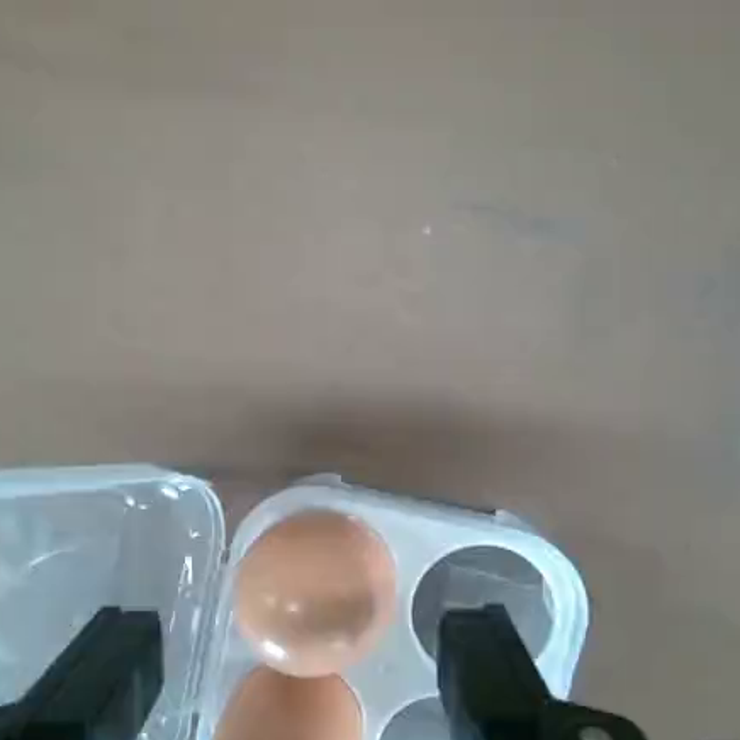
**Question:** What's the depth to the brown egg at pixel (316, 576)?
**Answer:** 167 millimeters

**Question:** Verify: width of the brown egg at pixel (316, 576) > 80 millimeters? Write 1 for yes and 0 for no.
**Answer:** 0

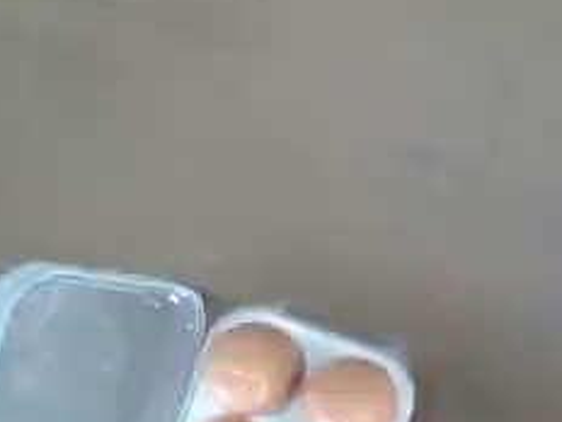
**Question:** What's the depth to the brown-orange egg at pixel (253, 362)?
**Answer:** 413 millimeters

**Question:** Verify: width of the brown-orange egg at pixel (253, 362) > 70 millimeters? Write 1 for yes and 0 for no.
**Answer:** 0

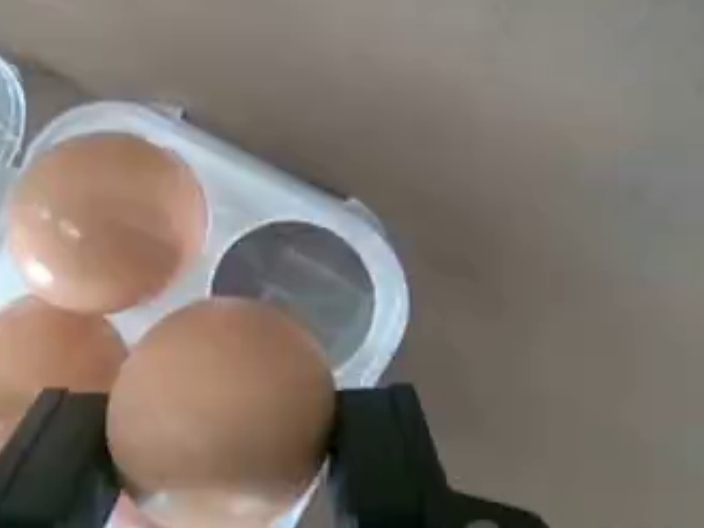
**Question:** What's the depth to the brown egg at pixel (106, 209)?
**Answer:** 183 millimeters

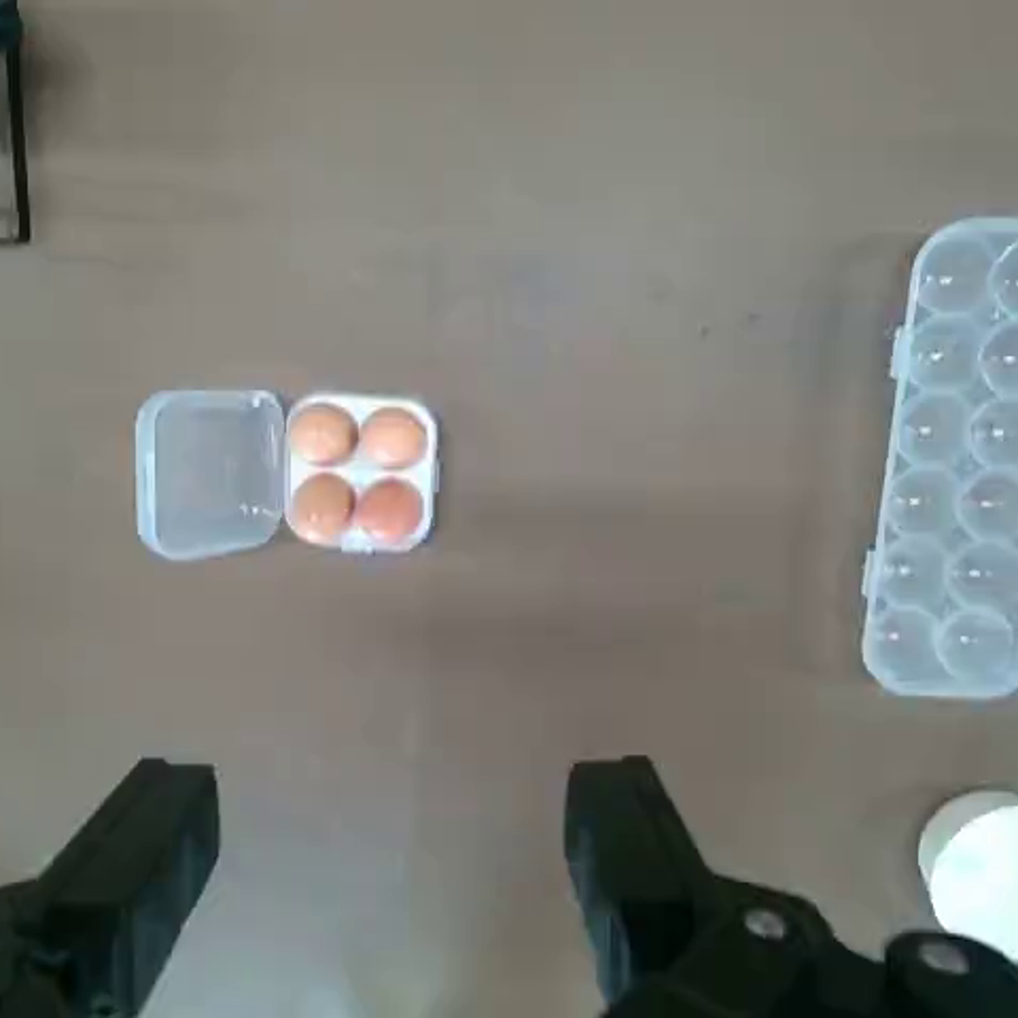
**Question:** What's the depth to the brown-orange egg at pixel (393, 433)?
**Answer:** 540 millimeters

